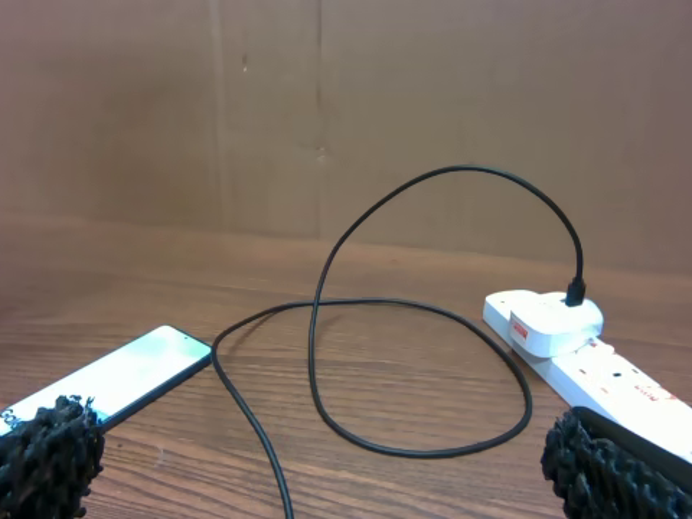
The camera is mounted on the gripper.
### Tell me which of the white plug at (541, 320) and the brown cardboard wall at (309, 100) sits nearer to the lens.
The white plug.

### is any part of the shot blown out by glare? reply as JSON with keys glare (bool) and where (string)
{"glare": true, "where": "phone screen at left"}

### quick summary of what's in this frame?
A black cable loops across a wood-grain surface from a white charger plugged into a power strip, with a phone lying to the left and dark textured gripper fingers at the bottom corners.

### What distance separates the spot at pixel (551, 185) from the camera in cm? A rough figure will do.
Roughly 57 cm.

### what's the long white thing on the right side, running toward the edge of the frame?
power strip

### Guess how far the spot at pixel (13, 195) is from the lens. Report lengths in cm. A rough figure will do.
Roughly 74 cm.

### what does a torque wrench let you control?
how tightly a fastener is turned

